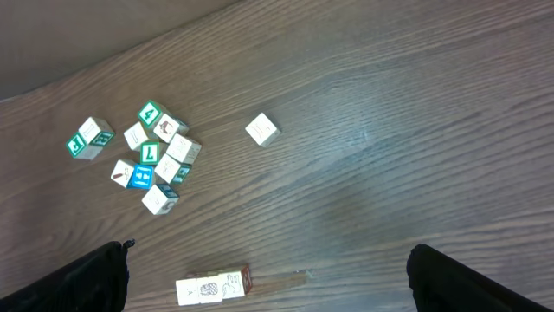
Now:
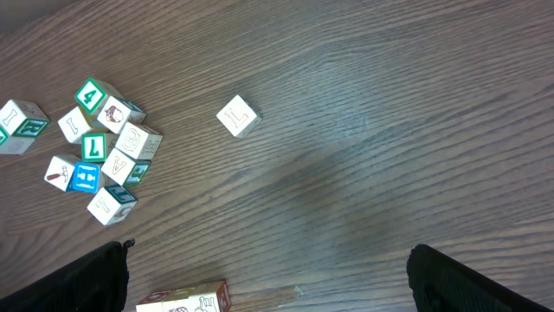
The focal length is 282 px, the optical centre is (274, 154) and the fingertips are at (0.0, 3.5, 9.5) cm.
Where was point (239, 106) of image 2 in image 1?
[263, 121]
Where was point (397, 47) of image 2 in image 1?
[390, 75]
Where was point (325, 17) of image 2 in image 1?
[332, 53]
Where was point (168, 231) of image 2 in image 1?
[202, 223]
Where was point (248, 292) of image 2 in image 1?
[267, 275]
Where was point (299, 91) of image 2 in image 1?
[311, 110]
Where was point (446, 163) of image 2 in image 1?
[431, 168]
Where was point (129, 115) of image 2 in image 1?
[177, 129]
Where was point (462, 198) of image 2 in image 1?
[446, 197]
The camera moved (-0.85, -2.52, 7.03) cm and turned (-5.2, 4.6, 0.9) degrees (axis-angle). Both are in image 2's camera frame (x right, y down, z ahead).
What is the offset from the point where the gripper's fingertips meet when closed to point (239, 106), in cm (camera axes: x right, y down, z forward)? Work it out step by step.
Same point in image 1: (263, 121)
Lens distortion: small
Corrected for the turn = (263, 121) rotated by (5.2, -4.6, -0.9) degrees = (239, 95)
Parallax in y = 95 - 106 = -11 px
Pixels from centre = 95 - 154 = -59 px
Depth = (focal length × move down - pixels from centre × move ahead) / parallax = (282 × (-2.52) - (-59) × 7.03) / (-11) = (-710.64 - (-414.77)) / (-11) = -295.87 / (-11) = 26.9 cm
Right of the camera = (x - centre x) × depth / focal length = (239 - 274) × 26.9 / 282 = -3.3 cm
Down from the camera = (y - centre y) × depth / focal length = (106 - 154) × 26.9 / 282 = -4.6 cm
From the fingertips = (right, down, depth) - fingertips = (-3.3, -4.6, 26.9) - (0.0, 3.5, 9.5) = (-3.3, -8.1, 17.4) cm
If I closed now, would that point be between the fingertips? no
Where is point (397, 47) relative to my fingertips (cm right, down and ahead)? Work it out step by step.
Same point in image 1: (390, 75)
Lens distortion: small
Corrected for the turn = (390, 75) rotated by (5.2, -4.6, -0.9) degrees = (366, 48)
Parallax in x = 366 - 397 = -31 px
Pixels from centre = 366 - 274 = 92 px
Depth = (focal length × move right - pixels from centre × move ahead) / parallax = (282 × (-0.85) - 92 × 7.03) / (-31) = (-239.7 - 646.76) / (-31) = -886.46 / (-31) = 28.6 cm
Right of the camera ≈ 12.6 cm
Down from the camera ≈ -11.0 cm
From the fingertips = (right, down, depth) - fingertips = (12.6, -11.0, 28.6) - (0.0, 3.5, 9.5) = (12.6, -14.5, 19.1) cm
If I closed now, would that point be between the fingertips? no
